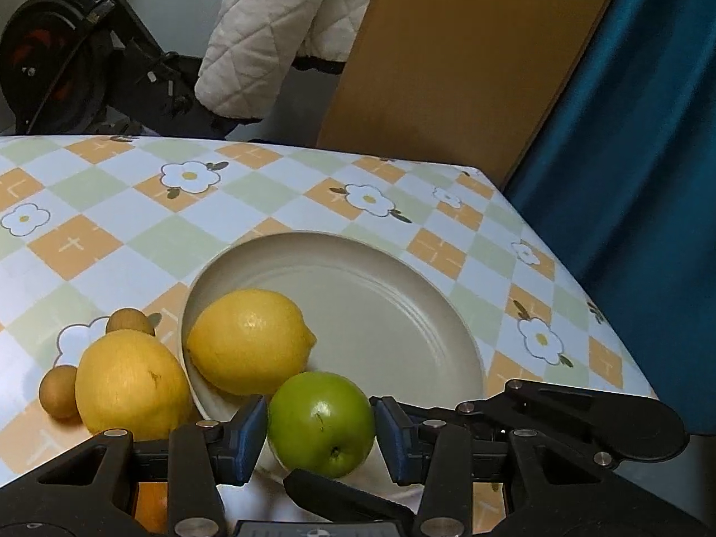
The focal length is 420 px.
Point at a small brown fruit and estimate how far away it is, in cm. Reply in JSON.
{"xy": [57, 386], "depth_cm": 17.7}
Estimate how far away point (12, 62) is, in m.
0.834
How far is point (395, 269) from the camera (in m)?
0.315
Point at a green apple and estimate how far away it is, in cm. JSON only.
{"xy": [321, 427], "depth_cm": 14.8}
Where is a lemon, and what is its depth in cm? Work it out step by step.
Position in the image: (249, 341)
Endpoints: (204, 377), (297, 306)
Span in pixels = √((297 - 204)² + (377 - 306)²) = 117 px
Actual span ≈ 6.0 cm
Depth = focal length · actual span / span in pixels = 420 · 6.0 / 117 = 21.5 cm
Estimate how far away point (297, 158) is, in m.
0.440
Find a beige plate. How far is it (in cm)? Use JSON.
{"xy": [383, 326], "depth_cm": 29.4}
